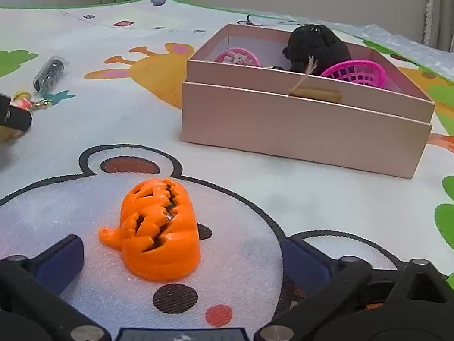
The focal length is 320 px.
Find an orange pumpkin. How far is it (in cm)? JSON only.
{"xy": [158, 228], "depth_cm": 14.1}
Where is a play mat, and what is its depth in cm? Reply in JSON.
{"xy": [92, 36], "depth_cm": 61.3}
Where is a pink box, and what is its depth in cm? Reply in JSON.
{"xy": [303, 122], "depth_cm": 22.1}
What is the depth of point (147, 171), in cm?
22.2
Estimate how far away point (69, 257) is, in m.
0.12
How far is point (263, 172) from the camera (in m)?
0.22
